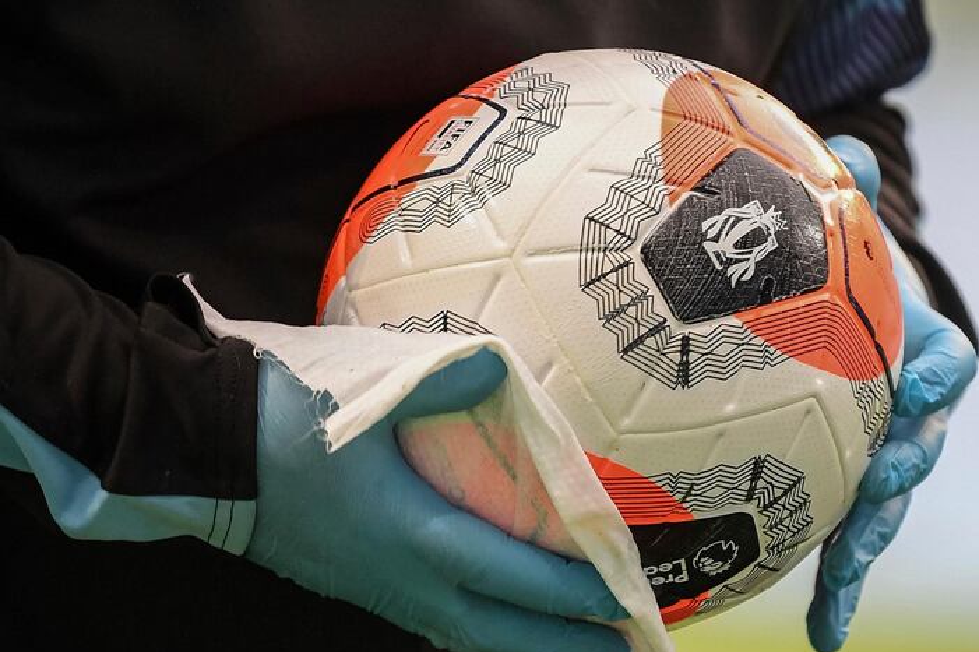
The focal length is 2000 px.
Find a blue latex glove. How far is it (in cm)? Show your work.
Position in the image: (904, 439)
Opposite edges: (837, 648), (870, 150)
Span in pixels = sqrt((870 - 837)**2 + (648 - 150)**2) = 499 px
True span ~ 21.4 cm
Depth = focal length * true span / span in pixels = 2000 * 21.4 / 499 = 85.8 cm
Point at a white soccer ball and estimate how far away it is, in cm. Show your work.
Position in the image: (651, 296)
Opposite edges: (442, 104), (856, 485)
Span in pixels = sqrt((856 - 442)**2 + (485 - 104)**2) = 563 px
True span ~ 20.3 cm
Depth = focal length * true span / span in pixels = 2000 * 20.3 / 563 = 72.1 cm
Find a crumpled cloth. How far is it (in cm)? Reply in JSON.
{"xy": [548, 446], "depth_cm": 68.8}
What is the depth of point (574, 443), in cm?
68.9
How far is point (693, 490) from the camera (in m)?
0.714
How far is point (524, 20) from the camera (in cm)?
82.2
